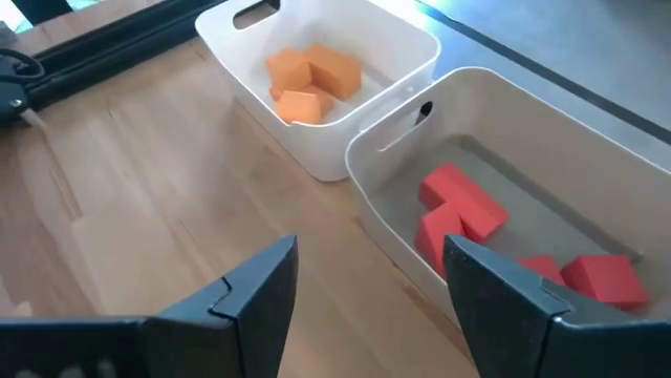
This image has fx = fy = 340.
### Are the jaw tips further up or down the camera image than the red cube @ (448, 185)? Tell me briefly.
In the camera image, the jaw tips appear further down.

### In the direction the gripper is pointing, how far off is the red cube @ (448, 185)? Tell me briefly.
I'd say 147 mm.

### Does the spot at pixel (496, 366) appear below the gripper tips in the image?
Yes.

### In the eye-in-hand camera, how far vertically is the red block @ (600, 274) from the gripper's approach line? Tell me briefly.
Nudge it 70 mm down.

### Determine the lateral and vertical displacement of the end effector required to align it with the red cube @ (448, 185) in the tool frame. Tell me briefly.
Shift 70 mm right and 31 mm down.

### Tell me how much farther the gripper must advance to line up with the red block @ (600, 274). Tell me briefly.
That'd be 87 mm.

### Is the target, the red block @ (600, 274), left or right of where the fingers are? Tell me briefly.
Right, I think.

